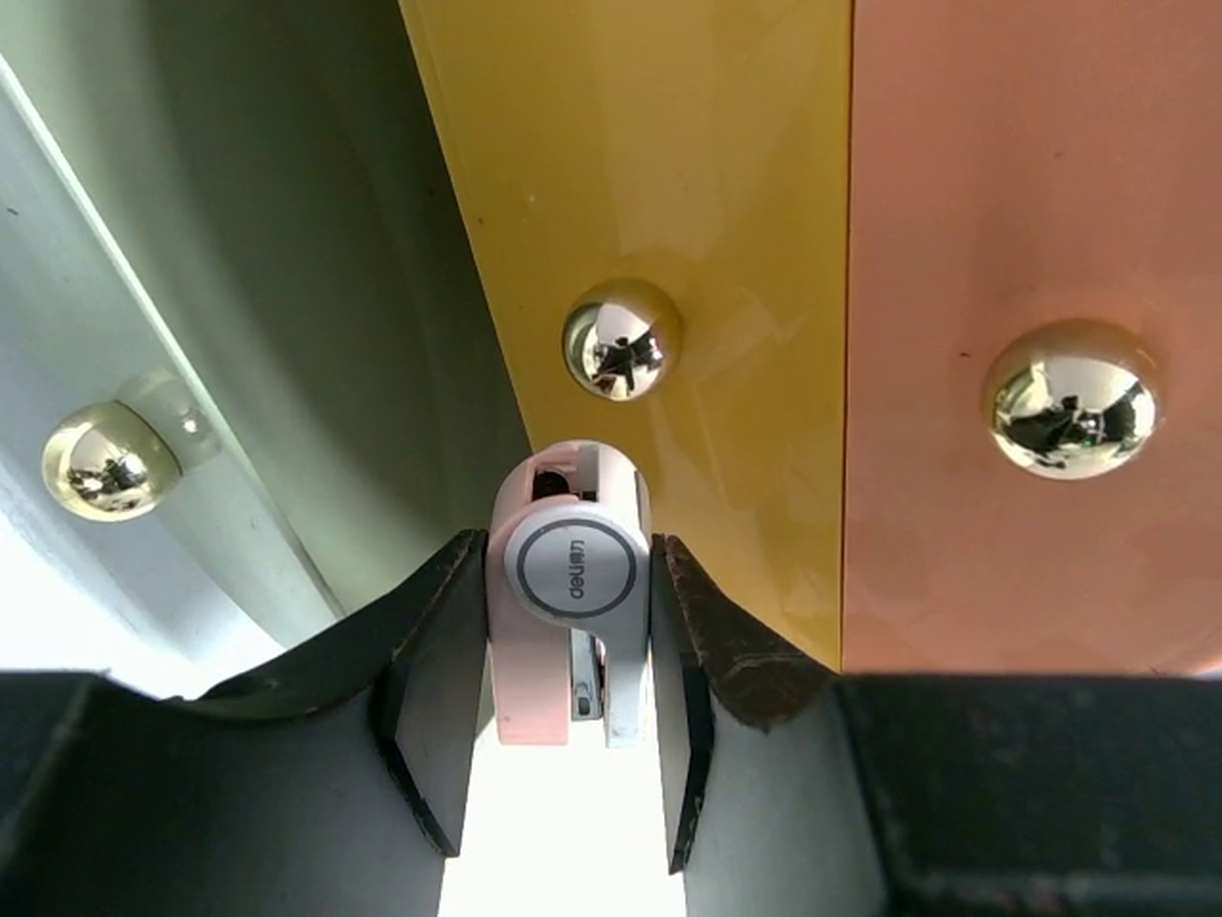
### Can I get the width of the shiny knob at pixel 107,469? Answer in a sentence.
It measures about 2.2 cm.

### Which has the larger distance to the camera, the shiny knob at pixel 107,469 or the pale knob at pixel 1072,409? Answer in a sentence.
The shiny knob is the farther one.

